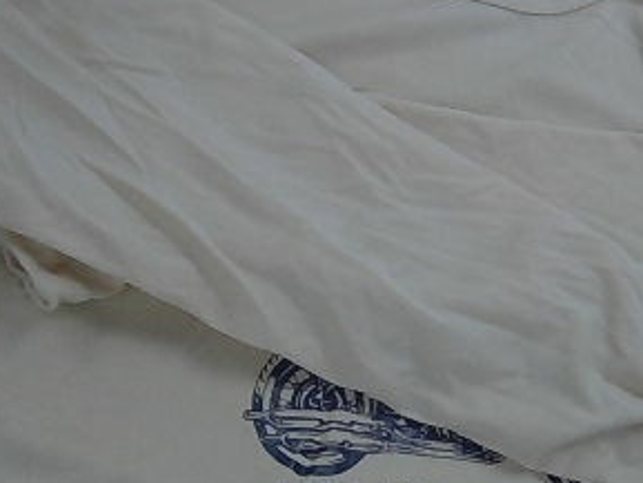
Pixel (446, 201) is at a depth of 42.1 centimeters.
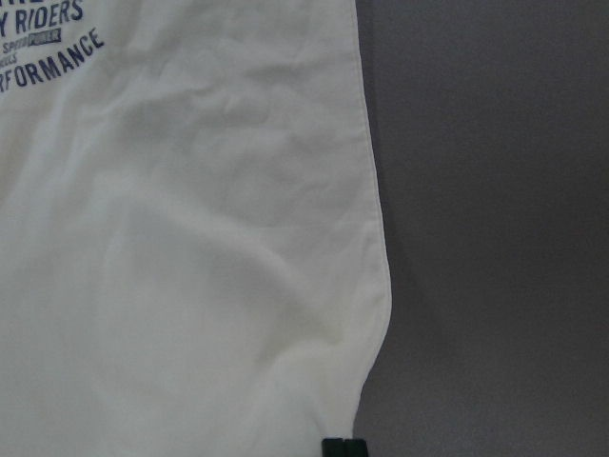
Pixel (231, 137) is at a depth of 21.7 centimeters.
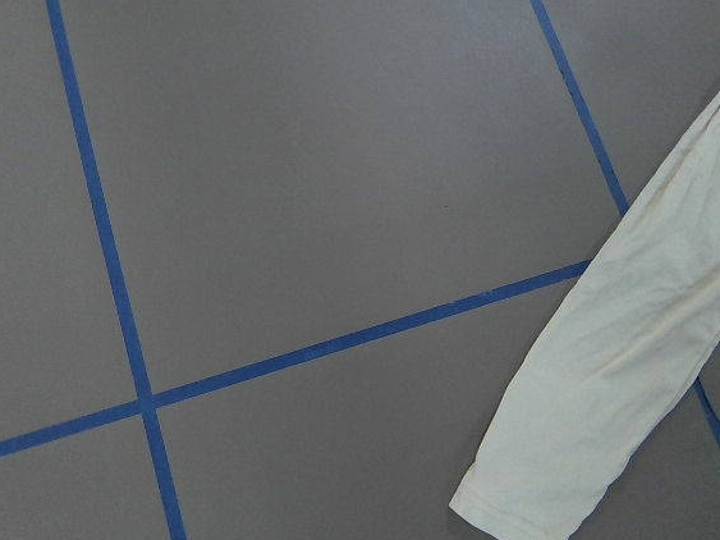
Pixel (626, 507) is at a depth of 43.7 centimeters.
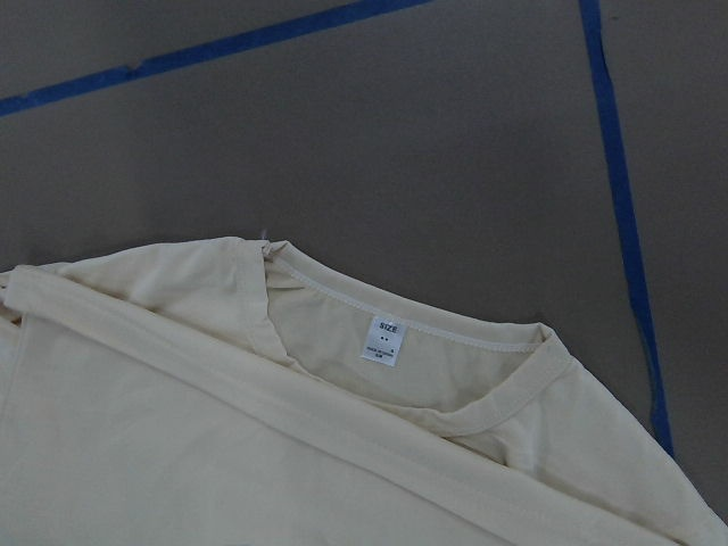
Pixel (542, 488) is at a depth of 29.2 centimeters.
